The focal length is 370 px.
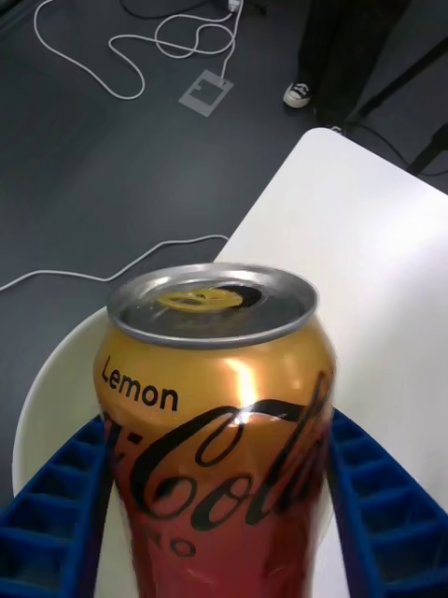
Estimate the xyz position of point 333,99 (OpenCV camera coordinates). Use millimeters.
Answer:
(460, -834, 1507)

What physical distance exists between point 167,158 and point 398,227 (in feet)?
3.779

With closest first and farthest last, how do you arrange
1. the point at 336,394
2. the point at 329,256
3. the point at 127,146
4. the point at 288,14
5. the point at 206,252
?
the point at 336,394
the point at 329,256
the point at 206,252
the point at 127,146
the point at 288,14

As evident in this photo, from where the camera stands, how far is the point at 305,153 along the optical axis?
62.7 centimetres

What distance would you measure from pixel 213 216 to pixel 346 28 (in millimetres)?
805

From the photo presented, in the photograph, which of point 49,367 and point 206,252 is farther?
point 206,252

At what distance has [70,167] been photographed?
57.12 inches

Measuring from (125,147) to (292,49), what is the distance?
1.021 metres

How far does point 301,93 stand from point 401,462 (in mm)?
1643

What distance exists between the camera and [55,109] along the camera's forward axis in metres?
1.542

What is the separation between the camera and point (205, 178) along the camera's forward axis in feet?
4.913

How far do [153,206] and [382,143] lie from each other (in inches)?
42.82

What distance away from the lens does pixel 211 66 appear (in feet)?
5.634

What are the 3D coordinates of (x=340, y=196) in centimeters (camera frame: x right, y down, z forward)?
(19.4, -17.3, 60.5)

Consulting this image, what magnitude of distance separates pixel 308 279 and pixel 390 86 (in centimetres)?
133.1

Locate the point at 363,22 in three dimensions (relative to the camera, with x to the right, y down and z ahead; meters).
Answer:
(0.474, -0.935, 1.222)

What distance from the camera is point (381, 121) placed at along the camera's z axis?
1712mm

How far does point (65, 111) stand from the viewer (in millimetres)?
1544

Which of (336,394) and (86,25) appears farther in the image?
(86,25)

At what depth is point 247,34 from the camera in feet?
5.970

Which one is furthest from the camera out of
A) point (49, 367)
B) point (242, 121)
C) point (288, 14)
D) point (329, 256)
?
point (288, 14)

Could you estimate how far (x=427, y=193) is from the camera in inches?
24.66

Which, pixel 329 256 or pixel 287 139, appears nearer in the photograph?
pixel 329 256
